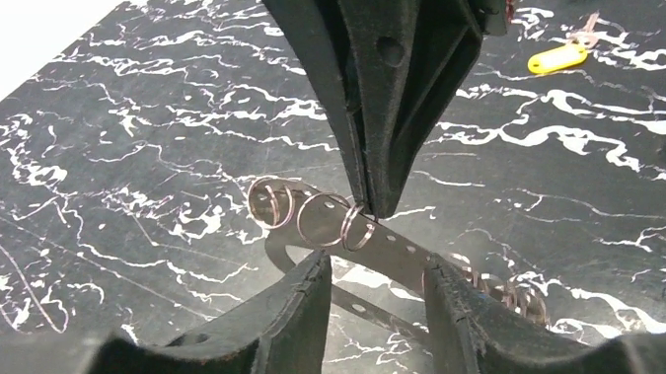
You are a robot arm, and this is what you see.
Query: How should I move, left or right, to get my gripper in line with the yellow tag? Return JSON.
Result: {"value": "right"}
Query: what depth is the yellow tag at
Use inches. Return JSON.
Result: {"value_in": 14.2}
